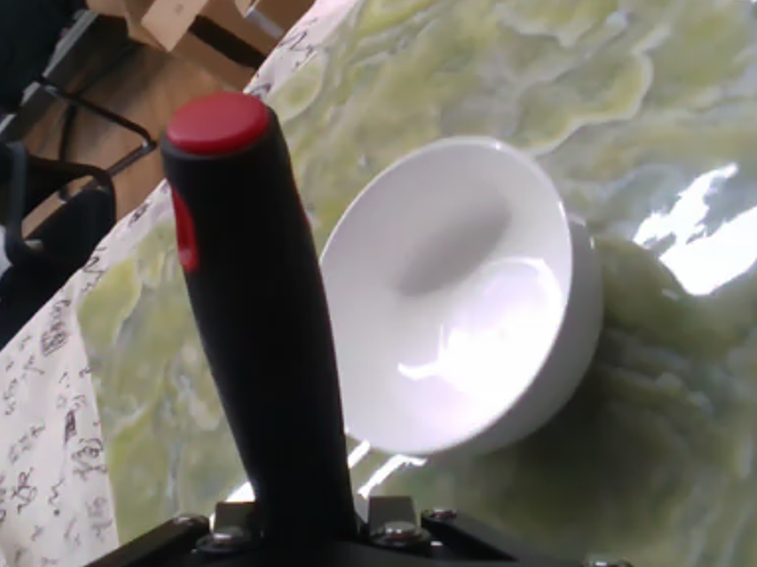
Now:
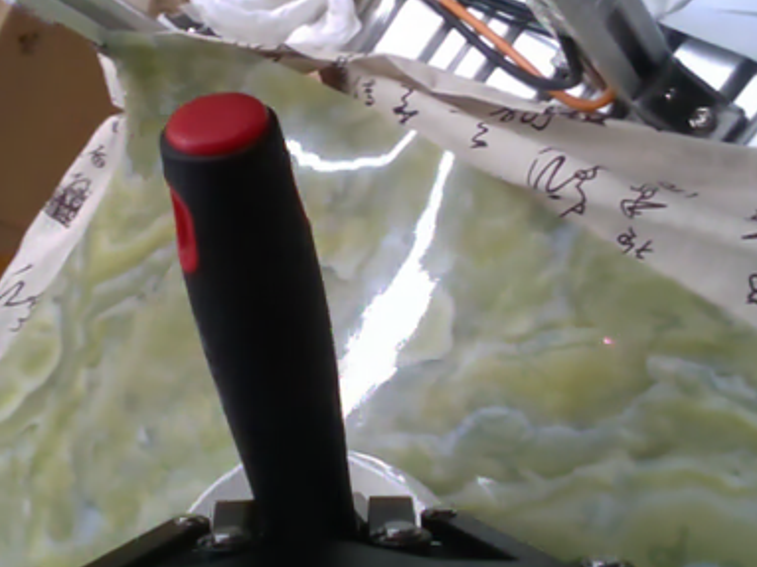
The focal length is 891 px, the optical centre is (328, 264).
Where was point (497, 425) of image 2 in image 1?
[654, 180]
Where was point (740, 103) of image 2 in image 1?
out of view
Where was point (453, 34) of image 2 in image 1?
out of view
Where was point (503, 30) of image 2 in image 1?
out of view
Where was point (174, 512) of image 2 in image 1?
[370, 222]
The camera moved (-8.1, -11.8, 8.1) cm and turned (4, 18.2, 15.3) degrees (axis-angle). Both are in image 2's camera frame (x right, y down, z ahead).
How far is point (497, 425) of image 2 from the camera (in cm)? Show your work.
Match in image 1: (654, 180)
Lens distortion: small
With the camera's turn undone = (654, 180) rotated by (-4, -18.2, -15.3) degrees = (337, 204)
Disparity in y = 204 - 425 = -221 px
Pixels from centre = 204 - 264 = -60 px
Depth = (focal length * move down - pixels from centre * move ahead) / disparity = (891 * (-11.8) - (-60) * 8.1) / (-221) = (-10513.8 - (-486)) / (-221) = -10027.8 / (-221) = 45.4 cm
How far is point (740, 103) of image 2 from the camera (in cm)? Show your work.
Match in image 1: out of view, so can't triangulate
Depth by eye ≈ 42.9 cm
